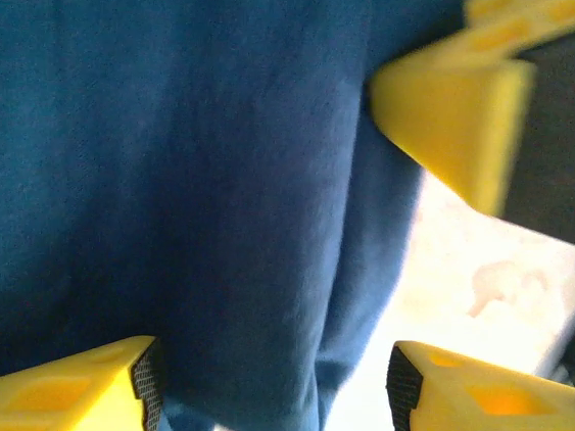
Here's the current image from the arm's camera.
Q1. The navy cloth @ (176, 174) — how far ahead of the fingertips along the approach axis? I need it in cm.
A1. 1.8

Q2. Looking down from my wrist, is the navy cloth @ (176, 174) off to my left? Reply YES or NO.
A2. YES.

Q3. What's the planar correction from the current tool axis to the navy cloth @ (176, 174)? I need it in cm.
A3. left by 2.3, up by 3.9

